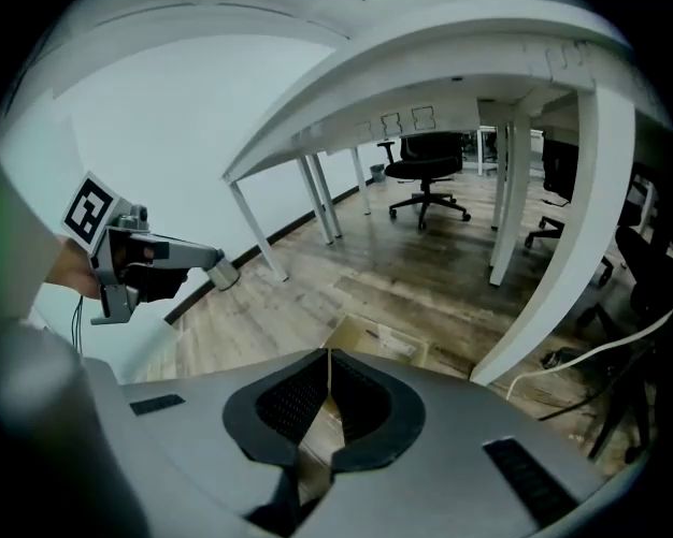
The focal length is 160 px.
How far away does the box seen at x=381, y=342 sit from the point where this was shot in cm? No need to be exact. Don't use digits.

fifty-four centimetres

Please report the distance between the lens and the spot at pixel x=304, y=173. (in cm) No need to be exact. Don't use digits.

one hundred centimetres

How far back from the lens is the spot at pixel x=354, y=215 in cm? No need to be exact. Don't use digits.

one hundred sixty-nine centimetres

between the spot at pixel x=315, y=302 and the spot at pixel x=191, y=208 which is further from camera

the spot at pixel x=191, y=208

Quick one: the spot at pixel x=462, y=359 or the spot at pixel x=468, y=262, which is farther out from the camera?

the spot at pixel x=468, y=262

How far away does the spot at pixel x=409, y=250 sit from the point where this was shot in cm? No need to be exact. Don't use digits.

ninety-eight centimetres

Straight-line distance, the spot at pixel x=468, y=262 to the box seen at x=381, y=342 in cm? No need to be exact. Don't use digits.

sixty-eight centimetres

